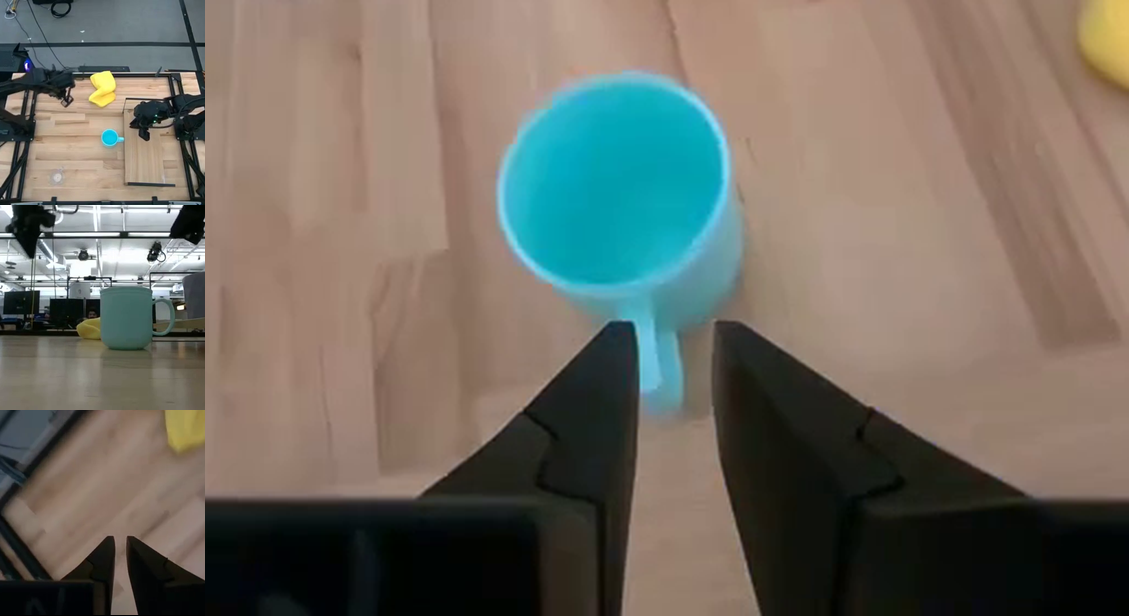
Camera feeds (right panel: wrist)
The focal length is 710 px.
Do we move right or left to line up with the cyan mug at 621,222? Left!
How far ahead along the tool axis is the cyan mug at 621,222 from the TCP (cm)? About 21.1 cm along the axis.
